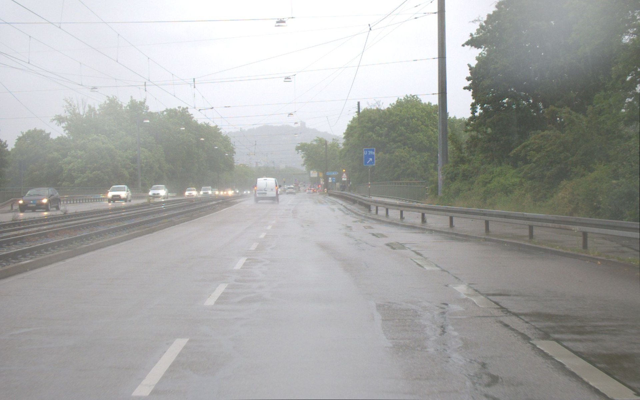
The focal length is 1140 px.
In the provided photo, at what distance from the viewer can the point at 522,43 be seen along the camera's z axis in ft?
156

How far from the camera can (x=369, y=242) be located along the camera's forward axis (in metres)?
60.6

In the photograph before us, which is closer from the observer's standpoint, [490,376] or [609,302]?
[490,376]

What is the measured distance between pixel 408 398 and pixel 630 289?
954 cm

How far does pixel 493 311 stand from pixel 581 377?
478 cm

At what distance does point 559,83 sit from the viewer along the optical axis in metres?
46.4

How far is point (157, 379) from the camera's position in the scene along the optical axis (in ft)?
29.5

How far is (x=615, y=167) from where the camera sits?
113 ft

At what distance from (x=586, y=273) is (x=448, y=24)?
41.0 m

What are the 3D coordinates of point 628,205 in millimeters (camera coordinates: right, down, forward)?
(8484, 265, 31218)

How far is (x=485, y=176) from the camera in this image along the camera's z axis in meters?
53.8

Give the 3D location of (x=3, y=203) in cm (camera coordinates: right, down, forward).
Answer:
(-1928, 45, 7007)

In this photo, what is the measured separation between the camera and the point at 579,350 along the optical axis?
10674mm

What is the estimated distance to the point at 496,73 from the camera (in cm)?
4745

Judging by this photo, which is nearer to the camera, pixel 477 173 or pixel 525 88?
pixel 525 88

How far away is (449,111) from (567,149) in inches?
824

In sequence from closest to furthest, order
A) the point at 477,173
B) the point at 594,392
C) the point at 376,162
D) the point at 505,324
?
the point at 594,392 < the point at 505,324 < the point at 477,173 < the point at 376,162

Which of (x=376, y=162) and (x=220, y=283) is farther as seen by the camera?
(x=376, y=162)

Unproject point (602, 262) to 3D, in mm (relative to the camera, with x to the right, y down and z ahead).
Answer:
(5495, 1274, 22067)

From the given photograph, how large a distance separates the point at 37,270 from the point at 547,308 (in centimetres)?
883

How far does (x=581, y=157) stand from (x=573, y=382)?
31.2 meters

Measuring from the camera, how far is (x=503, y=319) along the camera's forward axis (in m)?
13.1

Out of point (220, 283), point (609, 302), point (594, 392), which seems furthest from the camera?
point (220, 283)
